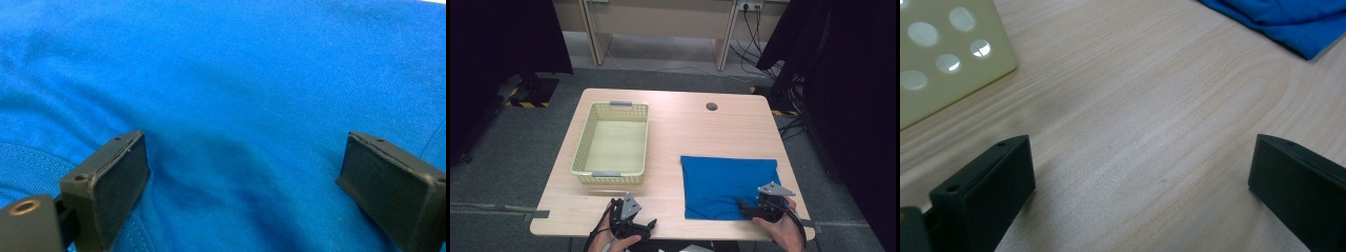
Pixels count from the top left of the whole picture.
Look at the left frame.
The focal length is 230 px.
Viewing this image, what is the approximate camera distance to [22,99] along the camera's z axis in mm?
104

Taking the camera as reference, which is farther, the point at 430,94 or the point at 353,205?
the point at 430,94

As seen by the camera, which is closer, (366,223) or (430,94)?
(366,223)

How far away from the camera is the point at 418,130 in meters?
0.112

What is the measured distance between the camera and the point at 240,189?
0.091 m

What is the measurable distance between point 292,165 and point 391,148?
0.113 ft

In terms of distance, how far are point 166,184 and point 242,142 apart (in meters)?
0.036

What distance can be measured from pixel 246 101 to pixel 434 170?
6.9 cm

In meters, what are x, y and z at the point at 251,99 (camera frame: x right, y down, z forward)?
(0.013, -0.013, 0.108)

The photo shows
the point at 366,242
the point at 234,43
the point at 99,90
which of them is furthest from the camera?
the point at 234,43

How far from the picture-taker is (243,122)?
10.2cm

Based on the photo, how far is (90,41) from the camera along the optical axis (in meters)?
0.126

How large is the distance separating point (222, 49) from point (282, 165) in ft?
0.231

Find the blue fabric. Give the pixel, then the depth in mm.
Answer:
[236, 105], 107 mm

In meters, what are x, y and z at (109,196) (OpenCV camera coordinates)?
(-0.032, 0.020, 0.064)

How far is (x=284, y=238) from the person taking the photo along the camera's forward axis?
0.083 m

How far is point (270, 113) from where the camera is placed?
10.3 cm

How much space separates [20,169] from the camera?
92mm
